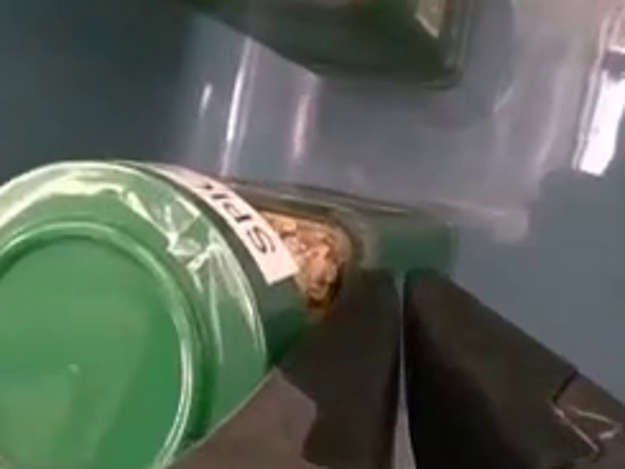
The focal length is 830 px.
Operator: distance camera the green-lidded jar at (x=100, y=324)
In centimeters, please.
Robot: Roughly 9.1 cm.
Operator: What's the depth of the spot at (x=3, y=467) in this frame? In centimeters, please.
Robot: Roughly 9.4 cm.
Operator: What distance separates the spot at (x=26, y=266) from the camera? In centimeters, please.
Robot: Roughly 9.4 cm.
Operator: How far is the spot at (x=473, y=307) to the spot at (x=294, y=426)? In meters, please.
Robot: Roughly 0.034 m.
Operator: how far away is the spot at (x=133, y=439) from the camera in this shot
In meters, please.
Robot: Roughly 0.090 m.
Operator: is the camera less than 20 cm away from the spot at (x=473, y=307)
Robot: Yep.
